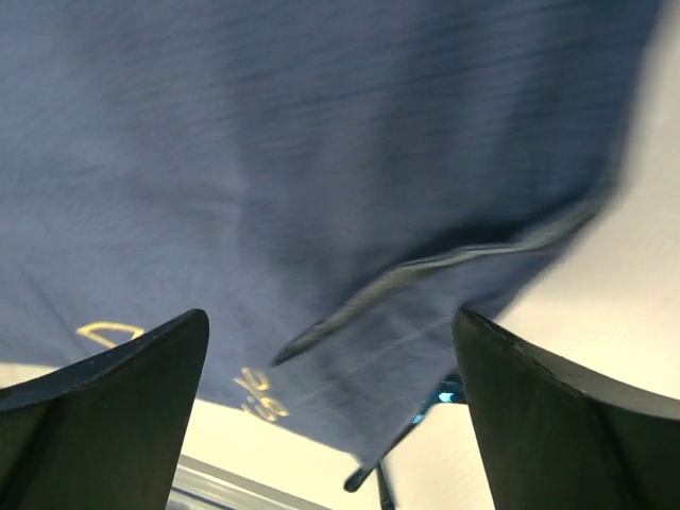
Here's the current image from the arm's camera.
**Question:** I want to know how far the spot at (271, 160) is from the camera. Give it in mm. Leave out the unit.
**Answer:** 140

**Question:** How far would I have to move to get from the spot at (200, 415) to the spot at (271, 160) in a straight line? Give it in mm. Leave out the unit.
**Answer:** 238

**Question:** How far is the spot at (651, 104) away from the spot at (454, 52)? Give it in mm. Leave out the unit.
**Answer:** 51

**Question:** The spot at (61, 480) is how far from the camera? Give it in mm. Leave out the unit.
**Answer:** 69

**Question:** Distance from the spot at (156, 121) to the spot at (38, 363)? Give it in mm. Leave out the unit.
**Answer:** 252

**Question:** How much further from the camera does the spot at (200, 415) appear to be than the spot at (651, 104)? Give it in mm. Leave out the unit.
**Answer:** 203

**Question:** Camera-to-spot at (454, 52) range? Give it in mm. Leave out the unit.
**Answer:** 105

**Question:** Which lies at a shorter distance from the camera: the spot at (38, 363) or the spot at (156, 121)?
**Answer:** spot at (156, 121)

